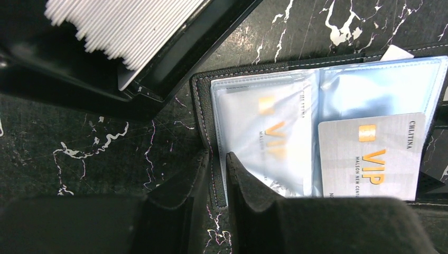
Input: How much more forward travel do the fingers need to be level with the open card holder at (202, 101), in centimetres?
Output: Approximately 2.1 cm.
